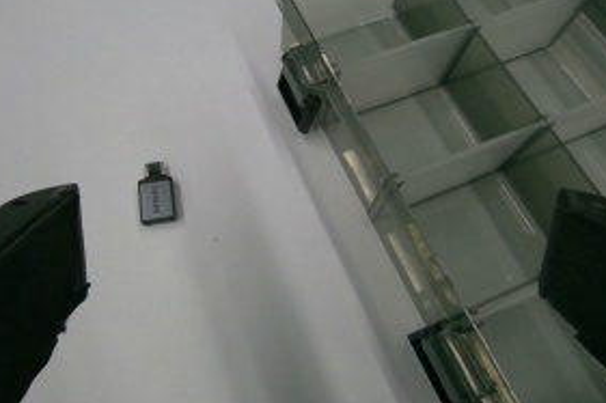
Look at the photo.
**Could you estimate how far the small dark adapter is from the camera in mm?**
194 millimeters.

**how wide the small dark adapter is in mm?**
14 millimeters.

